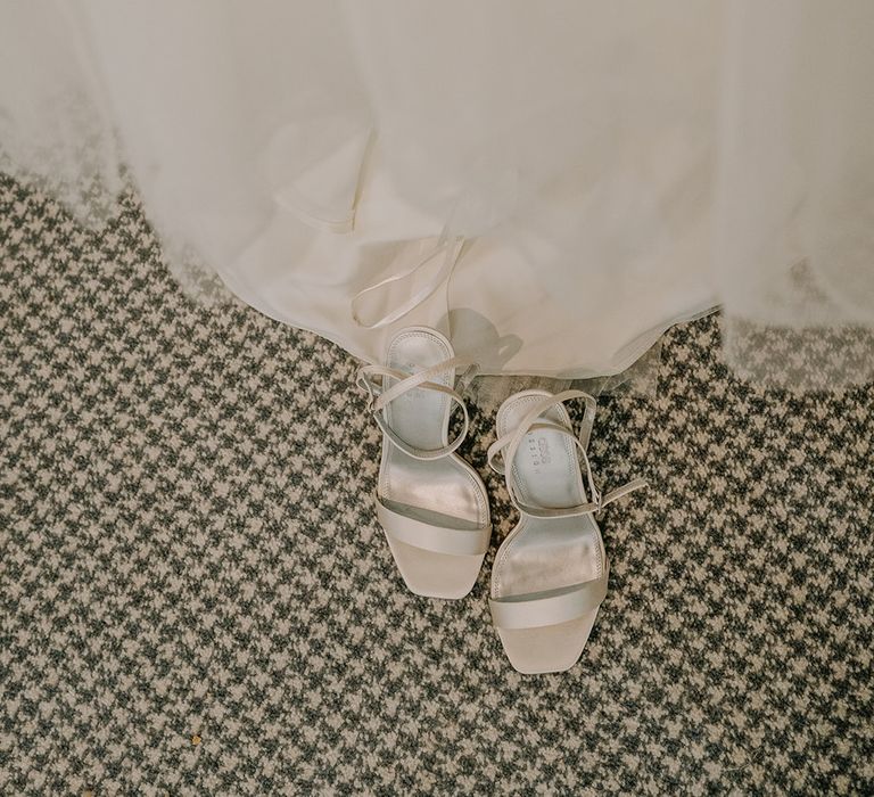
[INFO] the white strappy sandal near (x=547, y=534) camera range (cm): 92
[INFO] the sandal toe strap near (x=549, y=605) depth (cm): 89
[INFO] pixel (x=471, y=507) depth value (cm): 93
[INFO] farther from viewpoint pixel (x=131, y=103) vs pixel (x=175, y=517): pixel (x=175, y=517)
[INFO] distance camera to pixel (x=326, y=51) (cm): 68
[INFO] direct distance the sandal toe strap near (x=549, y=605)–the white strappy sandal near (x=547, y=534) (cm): 6
